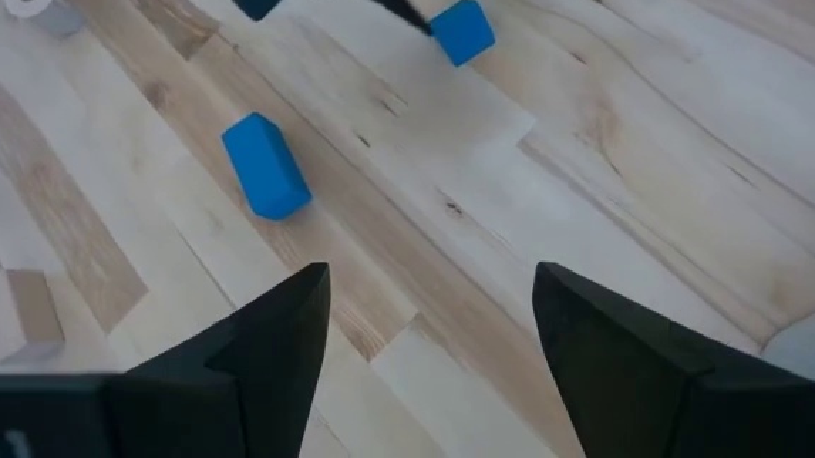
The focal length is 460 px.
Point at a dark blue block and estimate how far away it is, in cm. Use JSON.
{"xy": [268, 165], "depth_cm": 28.5}
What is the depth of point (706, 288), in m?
0.238
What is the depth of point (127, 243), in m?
0.339
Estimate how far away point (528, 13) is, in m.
0.293
